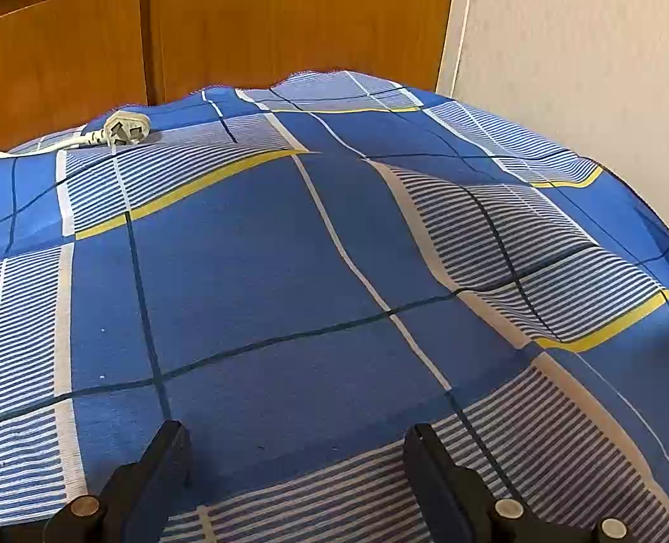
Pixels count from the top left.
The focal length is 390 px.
Answer this for the image: the surface at [255, 26] closer to the camera than the surface at [521, 506]?
no

Based on this photo, what's the distance between the surface at [8, 328] and the surface at [149, 109]? Answer in a sentence.
As the crow flies, the surface at [8, 328] to the surface at [149, 109] is 30.0 cm.

What depth would a depth sensor at the camera report for the surface at [361, 526]? Answer in a sentence.
Looking through the camera, the surface at [361, 526] is about 9.5 cm away.

